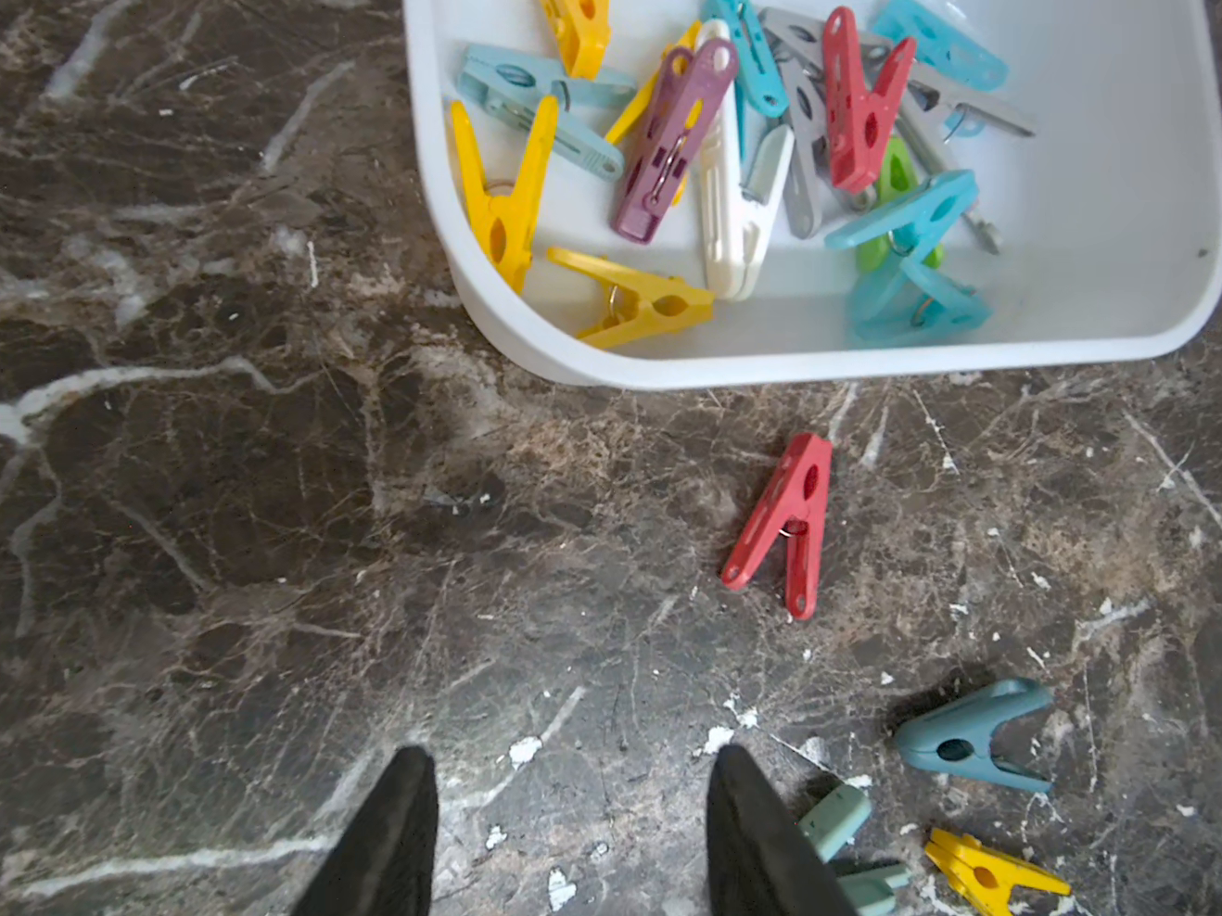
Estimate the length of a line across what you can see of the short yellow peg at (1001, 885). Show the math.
Real size ≈ 2.3 cm
Edges: (978, 909), (1026, 861)
Size in pixels = √((1026 − 978)² + (909 − 861)²) = 68 px
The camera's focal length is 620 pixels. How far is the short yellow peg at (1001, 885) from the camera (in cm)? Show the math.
Distance from the camera = focal length × real size ÷ size in pixels = 620 × 2.3 ÷ 68 = 21.0 cm
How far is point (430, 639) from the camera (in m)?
0.178
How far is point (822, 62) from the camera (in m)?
0.213
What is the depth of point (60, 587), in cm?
15.5
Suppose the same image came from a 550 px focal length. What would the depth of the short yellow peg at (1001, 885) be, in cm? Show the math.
Distance from the camera = focal length × real size ÷ size in pixels = 550 × 2.3 ÷ 68 = 18.6 cm
